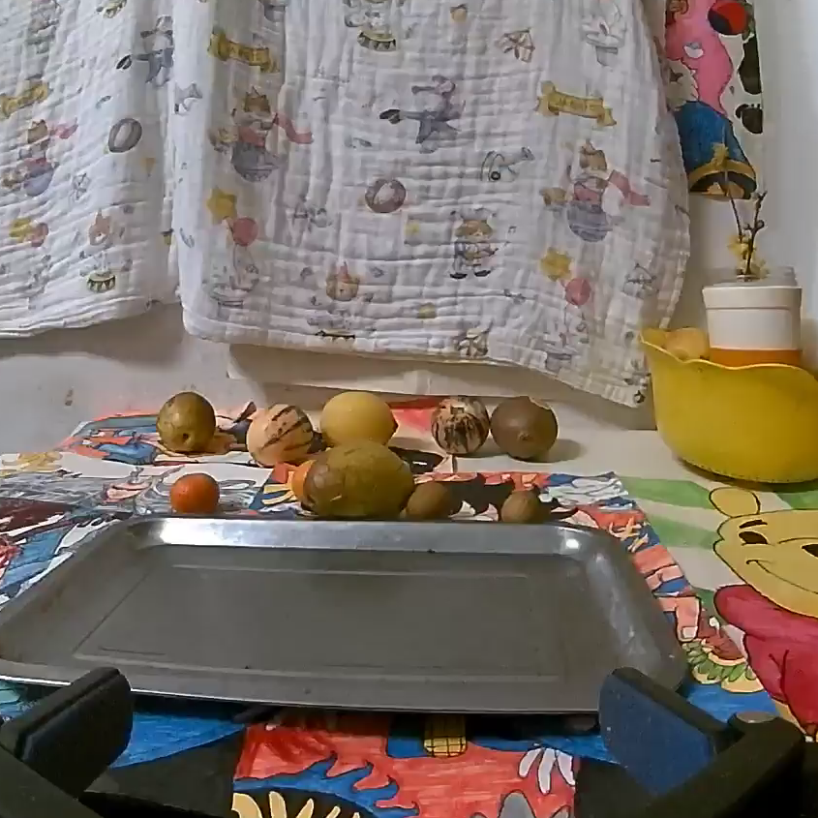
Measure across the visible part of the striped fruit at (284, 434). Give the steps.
Physical size ≈ 5.2 cm
Edge pixels: (247, 438), (313, 432)
Size in pixels = √((313 − 247)² + (438 − 432)²) = 66 px
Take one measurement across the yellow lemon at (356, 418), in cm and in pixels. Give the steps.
Physical size ≈ 6.2 cm
Edge pixels: (319, 420), (394, 417)
Size in pixels = √((394 − 319)² + (420 − 417)²) = 75 px
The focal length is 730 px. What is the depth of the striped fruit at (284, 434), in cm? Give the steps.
Depth = focal length × physical size ÷ size in pixels = 730 × 5.2 ÷ 66 = 57.5 cm
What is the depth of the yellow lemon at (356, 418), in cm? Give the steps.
Depth = focal length × physical size ÷ size in pixels = 730 × 6.2 ÷ 75 = 60.3 cm
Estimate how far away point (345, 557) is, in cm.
41.9
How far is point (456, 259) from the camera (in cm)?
62.1
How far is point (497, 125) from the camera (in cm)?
57.4
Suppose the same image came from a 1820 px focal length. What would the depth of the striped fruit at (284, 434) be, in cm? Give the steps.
Depth = focal length × physical size ÷ size in pixels = 1820 × 5.2 ÷ 66 = 143.4 cm
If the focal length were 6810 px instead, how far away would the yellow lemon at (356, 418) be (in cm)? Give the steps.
Depth = focal length × physical size ÷ size in pixels = 6810 × 6.2 ÷ 75 = 563.0 cm
